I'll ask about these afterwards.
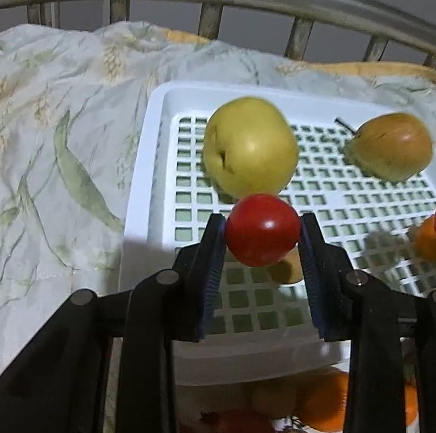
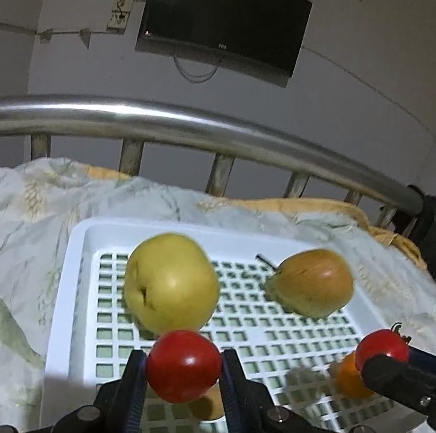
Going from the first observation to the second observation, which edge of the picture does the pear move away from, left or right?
right
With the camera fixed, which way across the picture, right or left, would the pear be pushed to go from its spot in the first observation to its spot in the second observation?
left
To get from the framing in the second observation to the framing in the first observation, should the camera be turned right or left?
left
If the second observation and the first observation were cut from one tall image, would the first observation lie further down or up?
down
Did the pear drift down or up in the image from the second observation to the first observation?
up
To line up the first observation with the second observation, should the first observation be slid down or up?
down
